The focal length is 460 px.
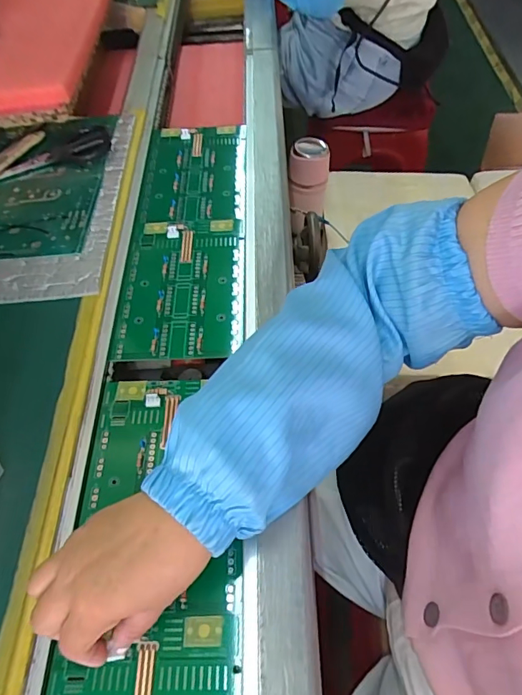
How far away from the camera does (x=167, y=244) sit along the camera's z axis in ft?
1.615

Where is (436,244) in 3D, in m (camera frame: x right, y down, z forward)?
(0.111, -0.066, 0.289)

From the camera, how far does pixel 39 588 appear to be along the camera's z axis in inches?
10.61

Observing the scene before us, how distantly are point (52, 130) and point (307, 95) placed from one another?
0.645 meters

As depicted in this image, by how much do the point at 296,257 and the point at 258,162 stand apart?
0.125 metres

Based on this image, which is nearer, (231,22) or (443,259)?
(443,259)

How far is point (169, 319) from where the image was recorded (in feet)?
1.441

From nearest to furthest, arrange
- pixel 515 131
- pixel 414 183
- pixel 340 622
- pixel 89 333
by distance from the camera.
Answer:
1. pixel 89 333
2. pixel 340 622
3. pixel 414 183
4. pixel 515 131

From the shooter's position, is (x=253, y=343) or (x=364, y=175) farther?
(x=364, y=175)

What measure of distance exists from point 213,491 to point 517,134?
1190mm

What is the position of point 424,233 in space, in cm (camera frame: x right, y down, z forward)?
(10.4, -7.3, 28.9)

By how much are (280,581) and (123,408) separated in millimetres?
187

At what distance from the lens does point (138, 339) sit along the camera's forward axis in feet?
1.399

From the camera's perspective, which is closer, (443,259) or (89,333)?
(443,259)

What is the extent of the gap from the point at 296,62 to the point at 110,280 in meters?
0.814

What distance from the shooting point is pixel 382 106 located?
105.6 cm

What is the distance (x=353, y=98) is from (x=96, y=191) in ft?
2.486

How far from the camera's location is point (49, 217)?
0.499 metres

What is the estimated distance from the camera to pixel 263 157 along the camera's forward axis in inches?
21.89

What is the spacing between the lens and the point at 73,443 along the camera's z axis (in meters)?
0.367

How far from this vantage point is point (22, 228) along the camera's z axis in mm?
492

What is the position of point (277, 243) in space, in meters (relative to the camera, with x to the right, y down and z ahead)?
(0.017, -0.108, 0.471)

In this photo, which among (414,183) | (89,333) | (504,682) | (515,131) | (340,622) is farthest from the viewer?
(515,131)
